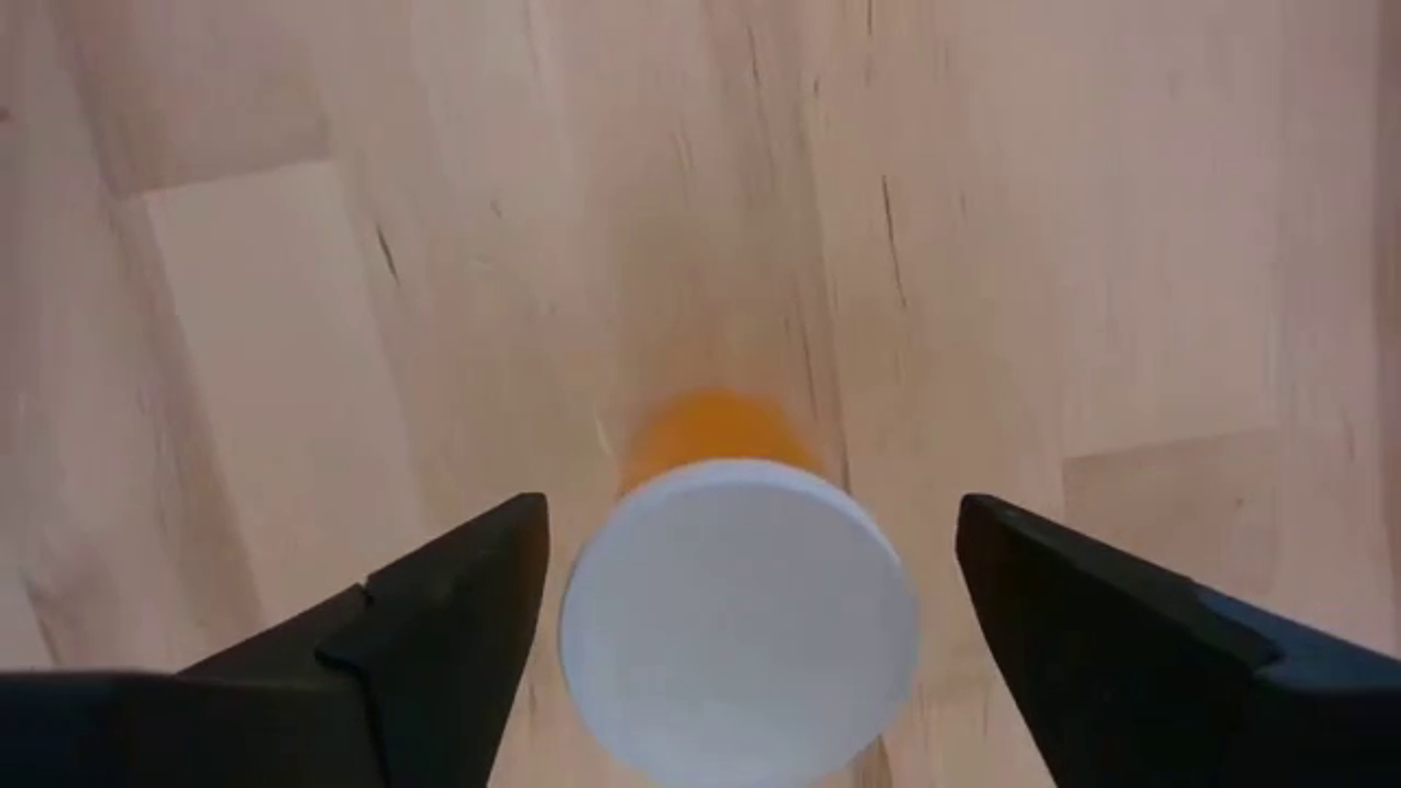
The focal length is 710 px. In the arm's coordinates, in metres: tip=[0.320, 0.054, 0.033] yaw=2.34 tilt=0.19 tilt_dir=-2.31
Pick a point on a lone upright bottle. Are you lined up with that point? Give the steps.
Lone upright bottle: pixel (736, 592)
Going straight down, the gripper lands at: (764, 519)
Offset right in the picture: about -0.006 m
Offset up in the picture: about -0.002 m
Picture right, in the arm's axes = (cos(yaw), sin(yaw)) = (cos(2.34), sin(2.34)) = (-0.696, 0.718)
Picture up, in the arm's axes = (-sin(yaw), cos(yaw)) = (-0.718, -0.696)
Move = offset right * picture right + offset up * picture up = -0.006 * (-0.696, 0.718) + (-0.002) * (-0.718, -0.696) = (0.006, -0.003) m
Goal = tip + move = (0.320, 0.054) + (0.006, -0.003) = (0.326, 0.051) m
Distance to move = sqrt(0.006^2 + (-0.003)^2) = 0.007 m
Lined up (within 0.02 m)? 0.007 < 0.02, so yes
